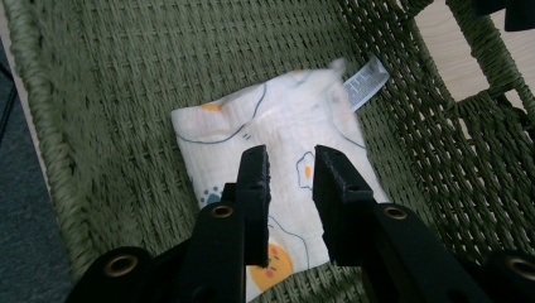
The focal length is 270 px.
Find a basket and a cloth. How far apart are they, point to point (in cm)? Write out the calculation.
Basket: at (123, 61), depth ≈ 21.4 cm
Cloth: at (288, 114), depth ≈ 22.0 cm
Gap across the image ≈ 13.7 cm
Depth gap = 22.0 - 21.4 = 0.6 cm
Total distance = √(gap across the image² + depth gap²) = √(13.7² + 0.6²) = 13.7 cm
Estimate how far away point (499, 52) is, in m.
0.18
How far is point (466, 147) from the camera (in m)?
0.22
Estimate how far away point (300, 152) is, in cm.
22.0
